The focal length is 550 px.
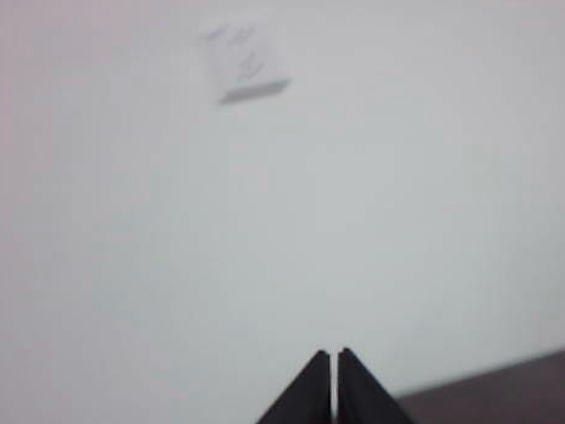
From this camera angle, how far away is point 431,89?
2.480 ft

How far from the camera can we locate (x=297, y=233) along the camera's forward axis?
0.74 metres

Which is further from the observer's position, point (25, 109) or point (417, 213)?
point (417, 213)

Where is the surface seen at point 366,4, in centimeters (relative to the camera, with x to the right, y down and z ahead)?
(11.3, -27.6, 74.3)

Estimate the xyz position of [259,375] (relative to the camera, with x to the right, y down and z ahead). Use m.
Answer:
(-0.031, 0.220, 0.742)

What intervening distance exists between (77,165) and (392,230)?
0.41 metres

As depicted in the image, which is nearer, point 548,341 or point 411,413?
point 411,413

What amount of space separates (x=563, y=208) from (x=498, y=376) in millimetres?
261

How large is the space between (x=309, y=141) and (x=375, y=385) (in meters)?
0.66

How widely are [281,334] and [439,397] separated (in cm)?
23.7

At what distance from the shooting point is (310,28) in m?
0.74

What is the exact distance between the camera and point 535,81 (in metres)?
0.77

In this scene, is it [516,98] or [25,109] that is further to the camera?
[516,98]

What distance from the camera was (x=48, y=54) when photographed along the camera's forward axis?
2.298 ft

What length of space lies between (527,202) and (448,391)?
0.29 metres

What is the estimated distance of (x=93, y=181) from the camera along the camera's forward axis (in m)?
0.71

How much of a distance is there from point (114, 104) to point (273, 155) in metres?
0.20

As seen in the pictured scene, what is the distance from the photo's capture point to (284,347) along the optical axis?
0.74 meters

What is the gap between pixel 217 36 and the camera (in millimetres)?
725

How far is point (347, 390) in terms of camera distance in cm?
9.9

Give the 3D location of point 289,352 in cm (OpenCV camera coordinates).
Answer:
(1.0, 19.0, 74.3)
